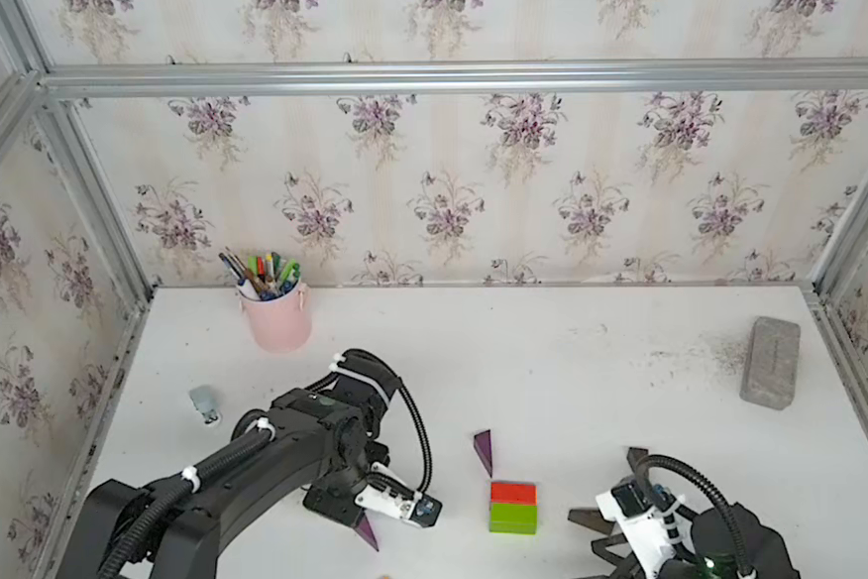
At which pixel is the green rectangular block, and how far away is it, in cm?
(503, 517), 93.9 cm
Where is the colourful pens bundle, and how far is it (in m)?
(271, 276), 1.091 m
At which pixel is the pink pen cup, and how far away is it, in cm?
(276, 323), 108.3 cm
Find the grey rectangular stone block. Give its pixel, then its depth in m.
(769, 368), 1.085 m
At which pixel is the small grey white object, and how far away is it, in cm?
(205, 400), 103.1 cm
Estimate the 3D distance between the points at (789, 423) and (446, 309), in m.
0.557
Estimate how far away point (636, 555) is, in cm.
66.4
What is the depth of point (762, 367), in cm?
108.7
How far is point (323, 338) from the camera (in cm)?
116.0
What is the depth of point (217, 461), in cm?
55.2
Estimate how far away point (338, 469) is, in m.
0.678
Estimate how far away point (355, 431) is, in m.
0.680
